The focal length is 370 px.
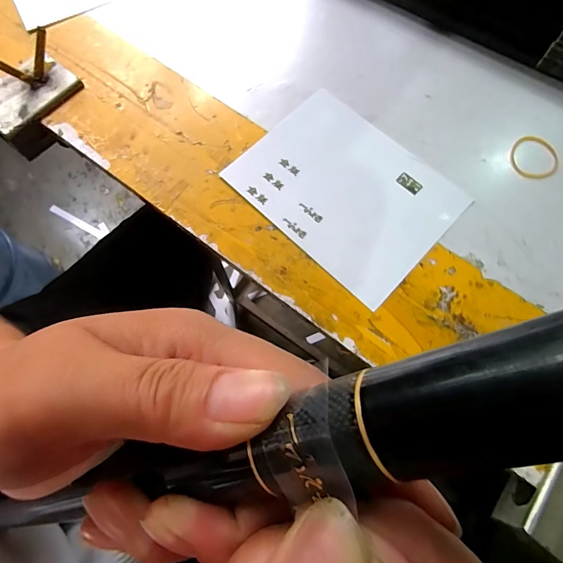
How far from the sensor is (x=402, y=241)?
288 mm

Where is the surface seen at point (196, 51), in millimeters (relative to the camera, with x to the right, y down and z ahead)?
(-100, -270, 416)

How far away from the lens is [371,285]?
0.912 ft

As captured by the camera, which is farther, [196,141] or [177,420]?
[196,141]

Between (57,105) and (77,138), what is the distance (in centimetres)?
4.2

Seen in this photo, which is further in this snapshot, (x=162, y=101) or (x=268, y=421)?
(x=162, y=101)

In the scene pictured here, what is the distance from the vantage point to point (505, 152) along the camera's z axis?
311 millimetres

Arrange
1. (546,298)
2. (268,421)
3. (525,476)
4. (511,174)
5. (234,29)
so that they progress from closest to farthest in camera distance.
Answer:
(268,421) → (525,476) → (546,298) → (511,174) → (234,29)

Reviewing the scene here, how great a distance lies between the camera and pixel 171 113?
1.029ft

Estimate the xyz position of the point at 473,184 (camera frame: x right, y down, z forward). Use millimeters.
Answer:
(156, -79, 300)

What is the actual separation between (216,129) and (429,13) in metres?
0.240

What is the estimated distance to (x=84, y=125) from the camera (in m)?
0.309

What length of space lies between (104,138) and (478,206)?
31.6 cm

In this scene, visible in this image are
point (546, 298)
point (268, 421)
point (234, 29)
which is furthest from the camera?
point (234, 29)

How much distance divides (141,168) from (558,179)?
13.58 inches

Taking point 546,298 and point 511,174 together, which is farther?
point 511,174

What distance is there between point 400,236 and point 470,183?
0.076 metres

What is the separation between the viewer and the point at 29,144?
0.315 m

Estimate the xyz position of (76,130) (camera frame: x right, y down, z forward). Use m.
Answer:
(-0.177, -0.130, 0.305)

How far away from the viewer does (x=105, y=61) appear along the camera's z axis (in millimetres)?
328

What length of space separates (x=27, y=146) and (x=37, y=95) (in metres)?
0.045

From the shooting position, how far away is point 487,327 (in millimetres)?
271

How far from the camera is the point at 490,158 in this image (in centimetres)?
30.8
